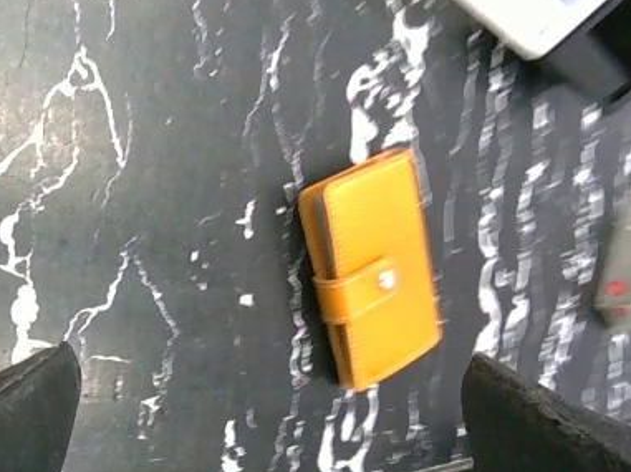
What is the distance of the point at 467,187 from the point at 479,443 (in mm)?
283

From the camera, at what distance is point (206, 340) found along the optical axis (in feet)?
0.860

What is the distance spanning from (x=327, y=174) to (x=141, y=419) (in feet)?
0.463

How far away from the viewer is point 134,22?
23.4cm

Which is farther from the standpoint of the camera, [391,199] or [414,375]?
[414,375]

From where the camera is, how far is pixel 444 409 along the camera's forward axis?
1.313ft

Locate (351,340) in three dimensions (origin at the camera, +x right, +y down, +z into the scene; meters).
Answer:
(0.017, 0.048, 0.298)

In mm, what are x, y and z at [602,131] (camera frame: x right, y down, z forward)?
(235, -85, 556)

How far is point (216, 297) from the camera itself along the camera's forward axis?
0.870ft

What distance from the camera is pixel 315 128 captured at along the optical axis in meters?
0.305

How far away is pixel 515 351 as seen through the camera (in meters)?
0.465

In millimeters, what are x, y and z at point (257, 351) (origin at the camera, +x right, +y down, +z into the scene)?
(-26, 51, 283)

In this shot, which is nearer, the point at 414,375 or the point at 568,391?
the point at 414,375

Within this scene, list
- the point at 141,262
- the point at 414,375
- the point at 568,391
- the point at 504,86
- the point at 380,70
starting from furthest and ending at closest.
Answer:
1. the point at 568,391
2. the point at 504,86
3. the point at 414,375
4. the point at 380,70
5. the point at 141,262

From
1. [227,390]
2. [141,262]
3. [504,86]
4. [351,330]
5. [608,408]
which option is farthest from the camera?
[608,408]

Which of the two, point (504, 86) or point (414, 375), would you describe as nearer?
point (414, 375)

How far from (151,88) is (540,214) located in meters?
0.330

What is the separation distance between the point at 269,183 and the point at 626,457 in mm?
214

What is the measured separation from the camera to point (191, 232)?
0.255 metres

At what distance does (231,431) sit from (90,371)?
0.247 ft

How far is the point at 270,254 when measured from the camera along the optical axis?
287 mm

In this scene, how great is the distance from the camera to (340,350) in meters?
0.305

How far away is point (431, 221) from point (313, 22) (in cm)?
13.5
